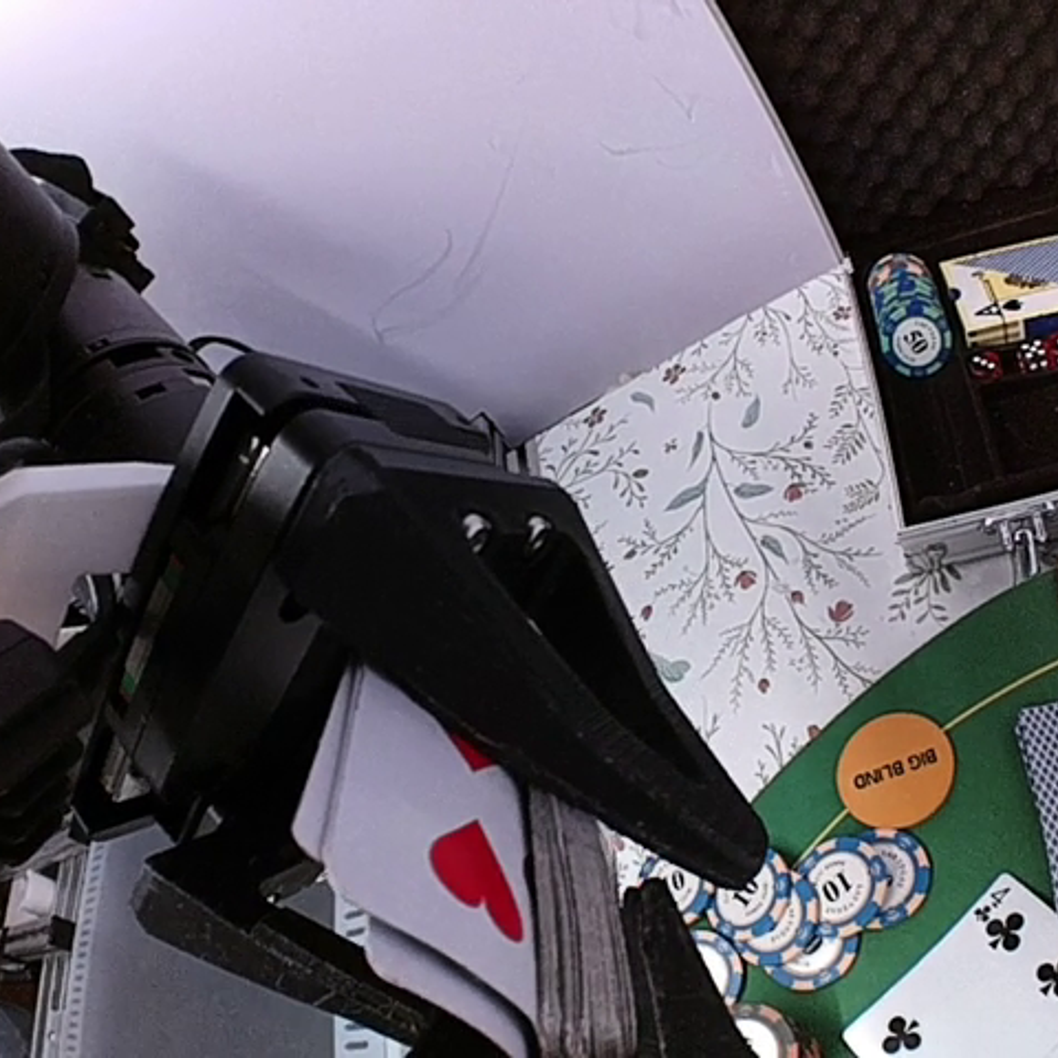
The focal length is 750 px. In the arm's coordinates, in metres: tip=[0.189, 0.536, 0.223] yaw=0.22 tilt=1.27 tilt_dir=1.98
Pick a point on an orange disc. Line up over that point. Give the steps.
Orange disc: at (898, 761)
Spot straight below the gripper: (580, 909)
Gap right in the image ≈ 0.026 m
Gap up in the image ≈ 0.093 m
Image right, in the arm's axes = (cos(yaw), sin(yaw)) = (cos(0.22), sin(0.22)) = (0.976, 0.218)
Image up, in the arm's axes = (-sin(yaw), cos(yaw)) = (-0.218, 0.976)
Move = gap right * image right + gap up * image up = 0.026 * (0.976, 0.218) + 0.093 * (-0.218, 0.976) = (0.005, 0.096) m
Target = tip + move = (0.189, 0.536) + (0.005, 0.096) = (0.194, 0.632) m
Length of the move = sqrt(0.005^2 + 0.096^2) = 0.096 m
Lined up to begin with (within 0.02 m)? 0.096 >= 0.02, so no
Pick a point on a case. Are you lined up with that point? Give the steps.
Case: at (951, 126)
Spot straight below the gripper: (580, 909)
Gap right in the image ≈ 0.190 m
Gap up in the image ≈ 0.364 m
Image right, in the arm's axes = (cos(yaw), sin(yaw)) = (cos(0.22), sin(0.22)) = (0.976, 0.218)
Image up, in the arm's axes = (-sin(yaw), cos(yaw)) = (-0.218, 0.976)
Move = gap right * image right + gap up * image up = 0.190 * (0.976, 0.218) + 0.364 * (-0.218, 0.976) = (0.106, 0.397) m
Target = tip + move = (0.189, 0.536) + (0.106, 0.397) = (0.295, 0.933) m
Length of the move = sqrt(0.106^2 + 0.397^2) = 0.411 m
Lined up (within 0.02 m)? 0.411 >= 0.02, so no
